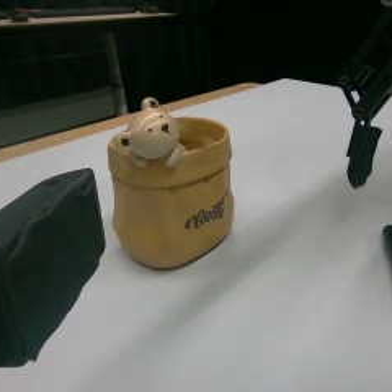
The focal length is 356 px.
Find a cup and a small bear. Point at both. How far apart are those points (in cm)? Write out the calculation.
Cup: at (170, 213), depth ≈ 21.1 cm
Small bear: at (146, 136), depth ≈ 18.1 cm
Gap across the image ≈ 4.1 cm
Depth gap = 21.1 - 18.1 = 3.0 cm
Straight-line distance = √(gap across the image² + depth gap²) = √(4.1² + 3.0²) = 5.1 cm
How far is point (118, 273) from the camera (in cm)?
23.1
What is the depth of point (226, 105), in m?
0.568
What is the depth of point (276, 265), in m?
0.237
